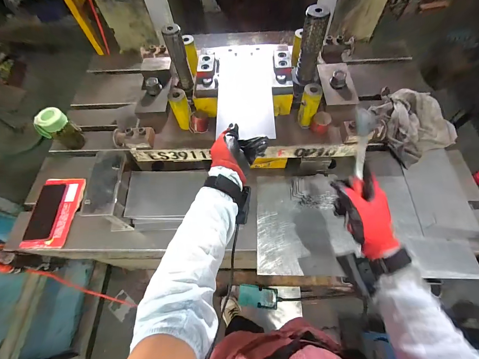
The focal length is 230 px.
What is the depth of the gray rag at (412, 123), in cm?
66.3
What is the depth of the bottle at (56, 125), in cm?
68.9
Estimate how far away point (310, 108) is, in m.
0.509
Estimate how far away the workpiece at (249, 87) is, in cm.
52.0
